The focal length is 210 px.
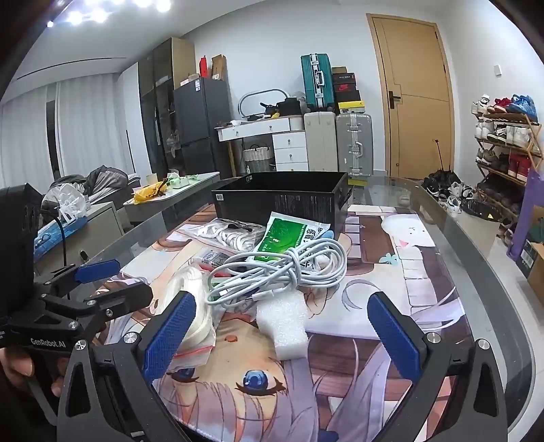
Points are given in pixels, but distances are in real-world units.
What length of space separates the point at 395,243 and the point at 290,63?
2613mm

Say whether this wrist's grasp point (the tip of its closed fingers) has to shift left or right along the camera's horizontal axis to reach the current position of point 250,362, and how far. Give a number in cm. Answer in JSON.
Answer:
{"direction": "left", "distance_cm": 2.5}

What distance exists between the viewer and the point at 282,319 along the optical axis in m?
0.14

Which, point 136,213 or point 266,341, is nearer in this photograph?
point 266,341

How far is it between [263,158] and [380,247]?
214.2 centimetres

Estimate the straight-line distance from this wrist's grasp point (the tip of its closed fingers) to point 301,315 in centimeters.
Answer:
3.2

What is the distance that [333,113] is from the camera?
1.73 meters

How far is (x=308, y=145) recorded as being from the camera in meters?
1.94

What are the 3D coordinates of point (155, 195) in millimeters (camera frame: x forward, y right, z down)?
(1107, -788, -244)

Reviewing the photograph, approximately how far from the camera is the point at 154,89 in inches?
77.74

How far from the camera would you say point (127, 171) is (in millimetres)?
2682

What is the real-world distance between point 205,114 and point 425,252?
98.19 inches

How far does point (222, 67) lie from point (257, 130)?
124.8 cm

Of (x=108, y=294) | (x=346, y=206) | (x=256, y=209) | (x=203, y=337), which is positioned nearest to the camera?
(x=108, y=294)

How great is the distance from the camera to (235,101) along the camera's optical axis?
2256 mm

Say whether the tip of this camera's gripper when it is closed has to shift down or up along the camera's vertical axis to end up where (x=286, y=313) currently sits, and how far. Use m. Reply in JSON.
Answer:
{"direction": "down", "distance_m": 0.023}

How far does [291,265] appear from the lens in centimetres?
16.1

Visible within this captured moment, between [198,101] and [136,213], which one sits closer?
[136,213]

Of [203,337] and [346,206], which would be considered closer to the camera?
[203,337]

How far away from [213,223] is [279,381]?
6.90 inches

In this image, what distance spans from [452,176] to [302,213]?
8.249 feet

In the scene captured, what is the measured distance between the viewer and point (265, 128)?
1958 millimetres

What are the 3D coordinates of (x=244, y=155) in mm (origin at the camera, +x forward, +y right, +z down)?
(2302, -449, -938)

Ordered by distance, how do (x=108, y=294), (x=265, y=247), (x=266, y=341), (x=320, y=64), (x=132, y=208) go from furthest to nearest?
1. (x=320, y=64)
2. (x=132, y=208)
3. (x=265, y=247)
4. (x=266, y=341)
5. (x=108, y=294)

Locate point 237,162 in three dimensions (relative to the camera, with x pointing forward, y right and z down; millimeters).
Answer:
(2472, -569, -908)

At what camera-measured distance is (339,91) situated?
5.498 feet

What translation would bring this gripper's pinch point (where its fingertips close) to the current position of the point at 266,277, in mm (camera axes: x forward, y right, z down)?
(20, -13, -5)
